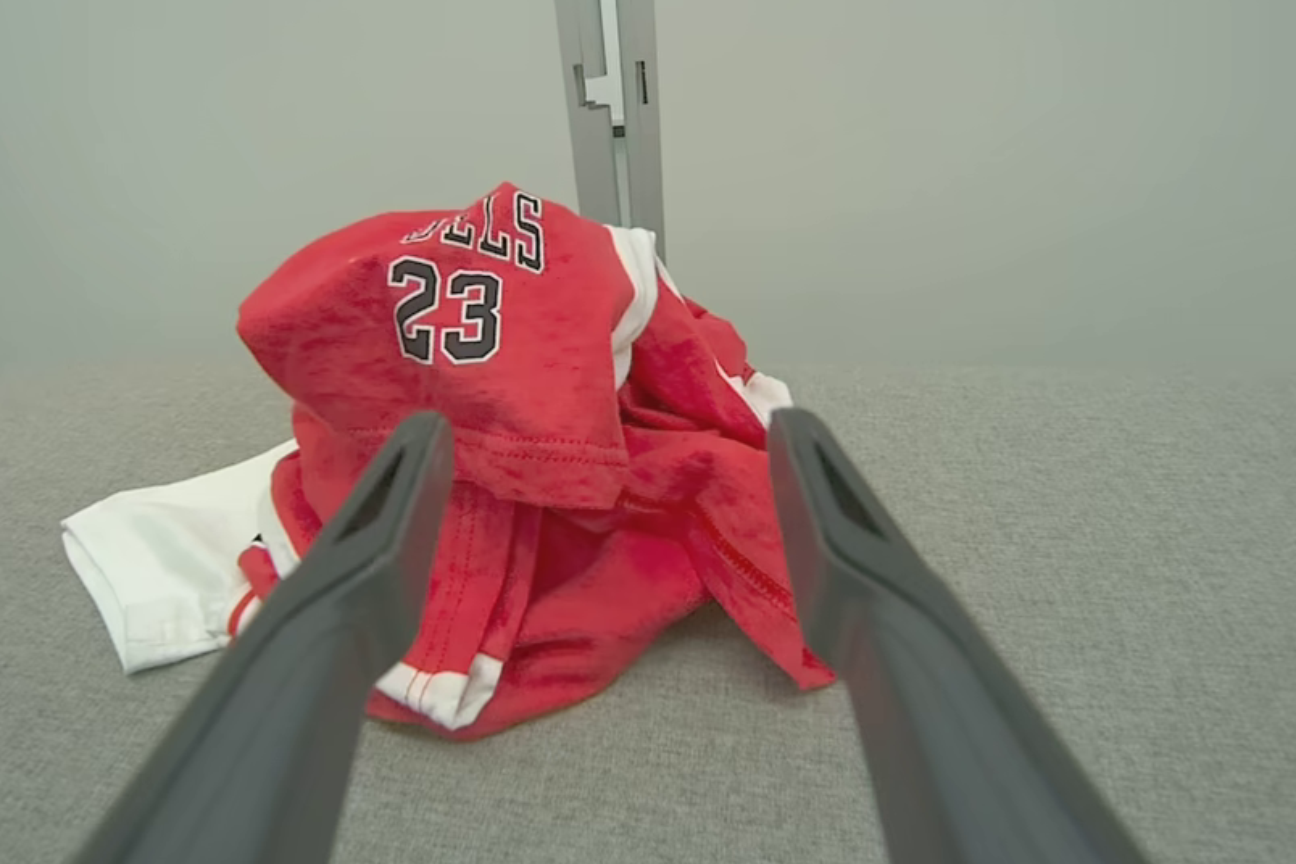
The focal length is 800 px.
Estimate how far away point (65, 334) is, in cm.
94.8
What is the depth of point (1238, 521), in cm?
29.0
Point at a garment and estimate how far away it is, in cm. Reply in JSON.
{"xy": [497, 315], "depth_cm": 23.4}
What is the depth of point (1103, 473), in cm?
32.4
